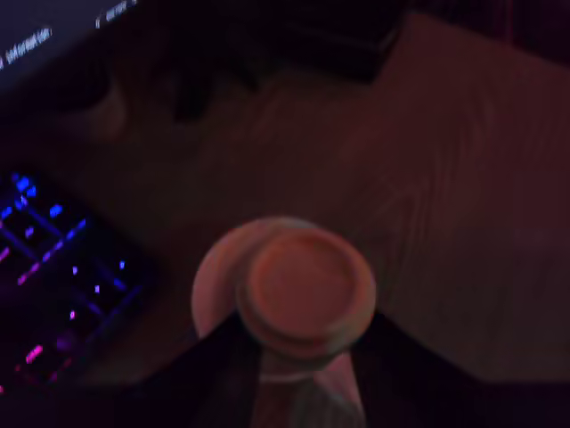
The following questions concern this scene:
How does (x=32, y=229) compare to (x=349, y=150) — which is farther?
(x=349, y=150)

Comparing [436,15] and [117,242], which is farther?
[436,15]

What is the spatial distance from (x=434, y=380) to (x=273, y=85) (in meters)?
0.350

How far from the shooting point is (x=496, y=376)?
26.2 cm

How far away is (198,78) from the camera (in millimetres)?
384

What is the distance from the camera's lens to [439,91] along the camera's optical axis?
389mm

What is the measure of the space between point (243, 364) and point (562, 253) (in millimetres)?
297

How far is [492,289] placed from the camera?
0.290m

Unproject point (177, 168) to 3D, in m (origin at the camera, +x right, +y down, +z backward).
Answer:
(-0.088, -0.038, -0.336)

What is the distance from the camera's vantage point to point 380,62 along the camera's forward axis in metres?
0.391

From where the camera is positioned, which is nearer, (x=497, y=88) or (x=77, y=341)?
(x=77, y=341)

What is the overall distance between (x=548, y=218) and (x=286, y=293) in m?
0.309

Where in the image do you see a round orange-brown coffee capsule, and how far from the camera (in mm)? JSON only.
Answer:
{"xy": [306, 285], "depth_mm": 91}

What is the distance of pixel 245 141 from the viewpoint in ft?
1.158

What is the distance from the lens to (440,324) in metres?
0.278

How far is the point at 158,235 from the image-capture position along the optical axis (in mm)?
304

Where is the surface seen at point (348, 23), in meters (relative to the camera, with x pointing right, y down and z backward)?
(0.061, -0.180, -0.383)

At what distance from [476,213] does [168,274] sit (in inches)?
9.45
